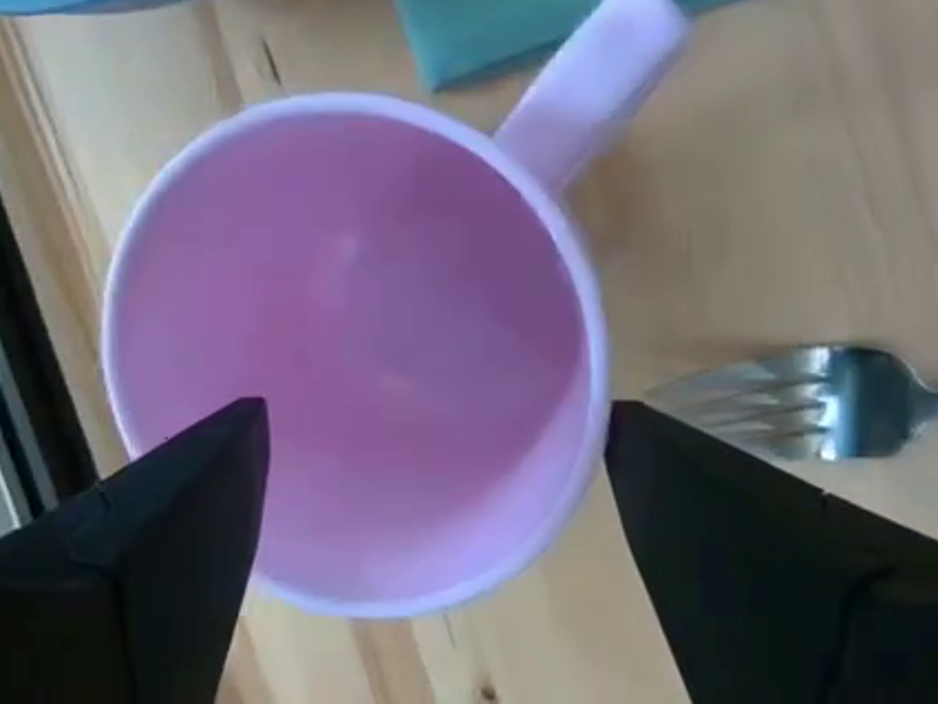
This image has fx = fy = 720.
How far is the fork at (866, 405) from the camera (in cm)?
18.7
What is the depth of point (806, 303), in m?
0.180
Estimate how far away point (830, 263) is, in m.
0.177
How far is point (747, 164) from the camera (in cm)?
17.9
